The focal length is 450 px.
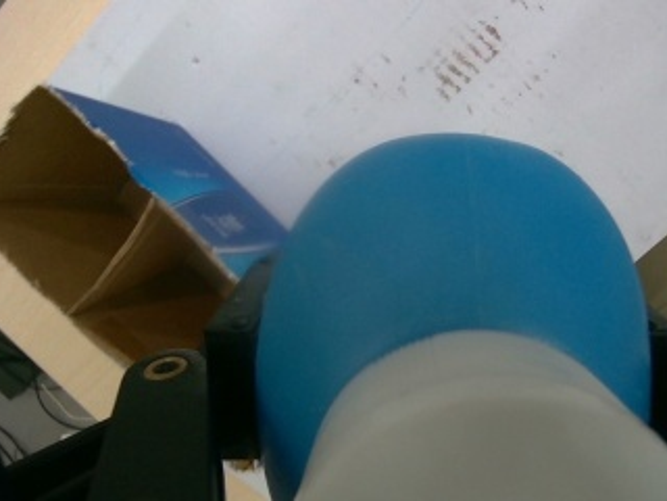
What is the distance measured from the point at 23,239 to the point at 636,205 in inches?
19.12

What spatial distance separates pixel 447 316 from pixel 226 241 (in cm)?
24.7

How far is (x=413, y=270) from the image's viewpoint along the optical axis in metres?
0.077

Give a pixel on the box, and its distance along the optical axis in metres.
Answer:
(90, 228), 0.391 metres

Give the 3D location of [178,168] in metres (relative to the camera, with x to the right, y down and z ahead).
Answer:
(-0.113, -0.061, 0.343)

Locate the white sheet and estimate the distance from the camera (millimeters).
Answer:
[661,103], 365 millimeters

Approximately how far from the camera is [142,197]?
45.8 centimetres

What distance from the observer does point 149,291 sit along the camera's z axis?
37.8 cm

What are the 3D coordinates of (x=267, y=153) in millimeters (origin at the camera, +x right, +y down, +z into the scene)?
(-60, -91, 429)

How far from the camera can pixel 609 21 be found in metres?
0.364

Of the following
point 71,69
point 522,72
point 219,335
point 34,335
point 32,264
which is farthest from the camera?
point 34,335

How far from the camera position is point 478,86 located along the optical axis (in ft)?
1.273

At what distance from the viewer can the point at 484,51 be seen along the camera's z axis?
38.3 centimetres

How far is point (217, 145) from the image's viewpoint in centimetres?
43.6

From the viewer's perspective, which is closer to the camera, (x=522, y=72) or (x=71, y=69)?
(x=522, y=72)

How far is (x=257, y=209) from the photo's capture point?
417mm

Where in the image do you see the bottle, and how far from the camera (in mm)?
(455, 282), 75 mm

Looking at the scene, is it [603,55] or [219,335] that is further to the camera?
[603,55]

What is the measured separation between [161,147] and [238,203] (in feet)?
0.239

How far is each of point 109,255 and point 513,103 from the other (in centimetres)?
36.5
